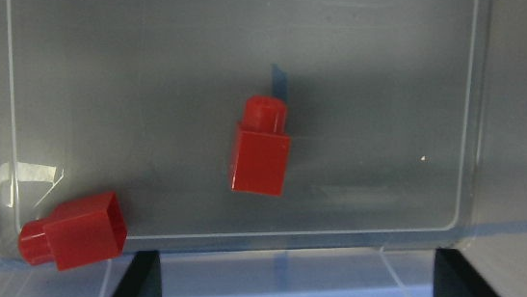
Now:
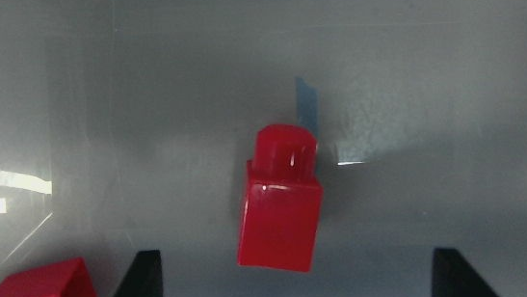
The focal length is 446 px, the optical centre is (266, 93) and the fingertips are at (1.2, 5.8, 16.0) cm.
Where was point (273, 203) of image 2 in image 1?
[257, 147]
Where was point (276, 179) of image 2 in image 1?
[259, 131]
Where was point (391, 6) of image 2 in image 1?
[340, 15]
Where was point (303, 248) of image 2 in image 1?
[277, 178]
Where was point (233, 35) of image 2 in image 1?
[228, 32]
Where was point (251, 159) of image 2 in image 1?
[241, 119]
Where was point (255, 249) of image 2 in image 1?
[244, 177]
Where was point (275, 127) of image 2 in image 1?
[258, 97]
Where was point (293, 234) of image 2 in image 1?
[270, 168]
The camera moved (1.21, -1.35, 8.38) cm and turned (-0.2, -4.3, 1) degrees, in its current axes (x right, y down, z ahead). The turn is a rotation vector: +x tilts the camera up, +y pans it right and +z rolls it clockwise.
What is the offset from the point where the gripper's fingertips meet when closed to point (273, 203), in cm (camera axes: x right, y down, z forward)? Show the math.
Match in image 1: (257, 147)
Lens distortion: small
Corrected for the turn = (257, 147) rotated by (0.2, 4.3, -1) degrees = (291, 145)
Disparity in y = 145 − 203 = -58 px
Pixels from centre = 145 − 93 = 52 px
Depth = (focal length × move down − pixels from centre × move ahead) / disparity = (446 × (-1.35) − 52 × 8.38) / (-58) = (-602.1 − 435.76) / (-58) = -1037.86 / (-58) = 17.9 cm
Right of the camera = (x − centre x) × depth / focal length = (273 − 266) × 17.9 / 446 = 0.3 cm
Down from the camera = (y − centre y) × depth / focal length = (203 − 93) × 17.9 / 446 = 4.4 cm
From the fingertips = (right, down, depth) − fingertips = (0.3, 4.4, 17.9) − (1.2, 5.8, 16.0) = (-0.9, -1.4, 1.9) cm
Between the fingers? no
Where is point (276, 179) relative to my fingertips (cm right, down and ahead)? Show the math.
Match in image 1: (259, 131)
Lens distortion: small
Corrected for the turn = (259, 131) rotated by (0.2, 4.3, -1) degrees = (293, 129)
Disparity in y = 129 − 179 = -50 px
Pixels from centre = 129 − 93 = 36 px
Depth = (focal length × move down − pixels from centre × move ahead) / disparity = (446 × (-1.35) − 36 × 8.38) / (-50) = (-602.1 − 301.68) / (-50) = -903.78 / (-50) = 18.1 cm
Right of the camera = (x − centre x) × depth / focal length = (276 − 266) × 18.1 / 446 = 0.4 cm
Down from the camera = (y − centre y) × depth / focal length = (179 − 93) × 18.1 / 446 = 3.5 cm
From the fingertips = (right, down, depth) − fingertips = (0.4, 3.5, 18.1) − (1.2, 5.8, 16.0) = (-0.8, -2.3, 2.1) cm
Between the fingers? no
